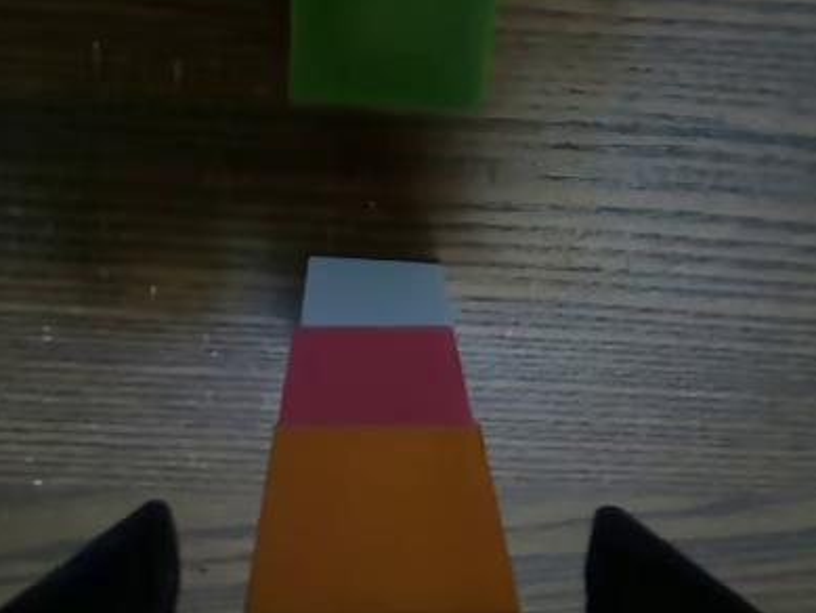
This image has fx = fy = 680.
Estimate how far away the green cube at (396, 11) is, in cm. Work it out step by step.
Real size ≈ 2.5 cm
Edge pixels: (289, 9), (495, 14)
Size in the image = √((495 - 289)² + (14 - 9)²) = 206 px
Depth = focal length × real size / size in the image = 680 × 2.5 / 206 = 8.3 cm
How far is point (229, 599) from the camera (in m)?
0.18
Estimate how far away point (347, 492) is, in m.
0.07
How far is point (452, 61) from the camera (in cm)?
8.7
